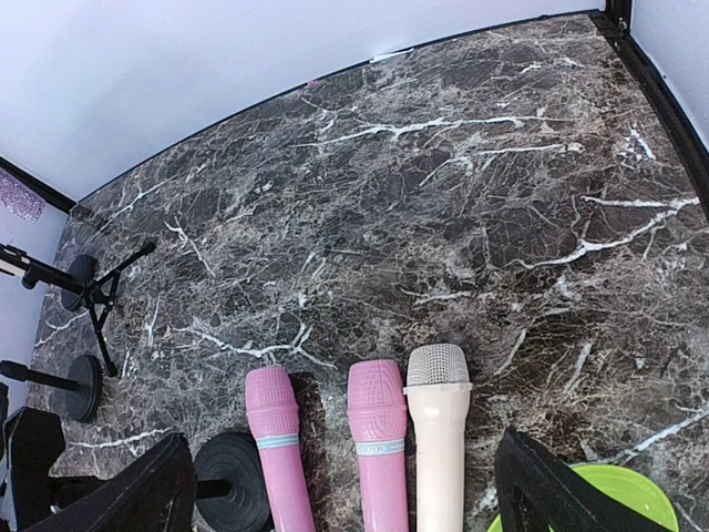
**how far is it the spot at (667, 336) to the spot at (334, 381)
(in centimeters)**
Roughly 28.1 cm.

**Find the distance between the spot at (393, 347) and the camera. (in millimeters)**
Roughly 311 mm.

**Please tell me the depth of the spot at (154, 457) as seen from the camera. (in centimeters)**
Roughly 7.7 cm.

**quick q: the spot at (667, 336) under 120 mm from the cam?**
No.

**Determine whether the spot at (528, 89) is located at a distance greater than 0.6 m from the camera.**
No.

